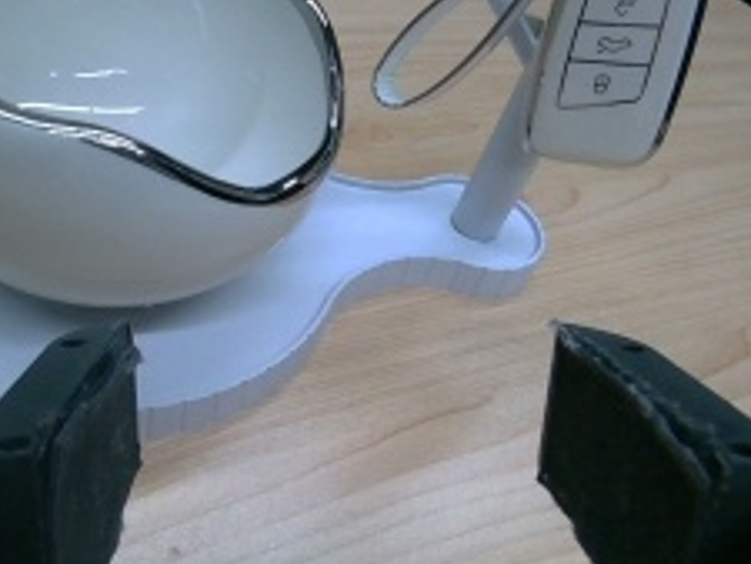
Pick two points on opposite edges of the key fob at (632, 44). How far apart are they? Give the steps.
Actual size ≈ 4.0 cm
Endpoints: (548, 21), (689, 61)
Apparent size = √((689 − 548)² + (61 − 21)²) = 147 px
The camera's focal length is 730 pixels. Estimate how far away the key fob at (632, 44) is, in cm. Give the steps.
Distance from the camera = focal length × actual size / apparent size = 730 × 4.0 / 147 = 19.9 cm
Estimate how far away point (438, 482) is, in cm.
22.5
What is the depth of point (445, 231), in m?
0.288
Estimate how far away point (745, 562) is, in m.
0.070
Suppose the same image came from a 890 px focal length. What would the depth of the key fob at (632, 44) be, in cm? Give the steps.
Distance from the camera = focal length × actual size / apparent size = 890 × 4.0 / 147 = 24.2 cm
